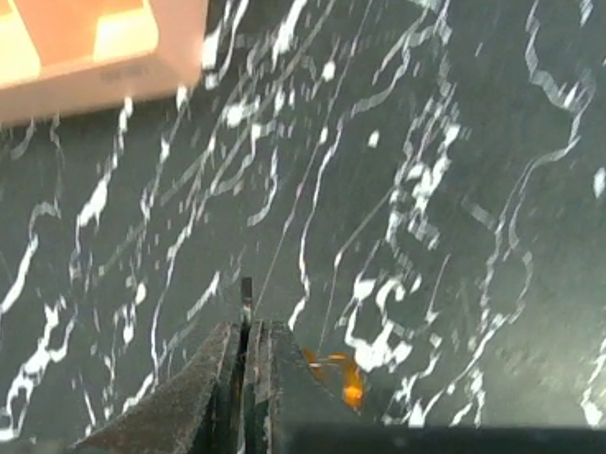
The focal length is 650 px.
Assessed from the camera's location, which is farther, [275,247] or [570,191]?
[275,247]

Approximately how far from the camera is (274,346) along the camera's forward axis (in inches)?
4.74

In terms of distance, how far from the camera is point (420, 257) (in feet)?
0.951

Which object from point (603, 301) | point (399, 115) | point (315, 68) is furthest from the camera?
point (315, 68)

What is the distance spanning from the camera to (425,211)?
296 millimetres

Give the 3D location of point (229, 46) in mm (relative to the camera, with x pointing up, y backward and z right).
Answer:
(102, -371, -42)

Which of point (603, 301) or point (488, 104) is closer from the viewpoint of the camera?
point (603, 301)

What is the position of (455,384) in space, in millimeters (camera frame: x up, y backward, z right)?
(-65, -267, 63)

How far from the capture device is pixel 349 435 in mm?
35

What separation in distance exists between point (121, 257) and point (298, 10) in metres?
0.167

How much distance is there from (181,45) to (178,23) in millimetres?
11

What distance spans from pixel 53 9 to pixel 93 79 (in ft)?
0.175

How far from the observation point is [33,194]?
39.9 centimetres

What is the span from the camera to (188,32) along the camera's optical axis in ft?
1.202

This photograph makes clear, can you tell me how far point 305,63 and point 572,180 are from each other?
5.87 inches

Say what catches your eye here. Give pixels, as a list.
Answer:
- keys [246, 293]

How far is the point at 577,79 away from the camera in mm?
287

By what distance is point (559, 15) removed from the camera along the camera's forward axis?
299mm
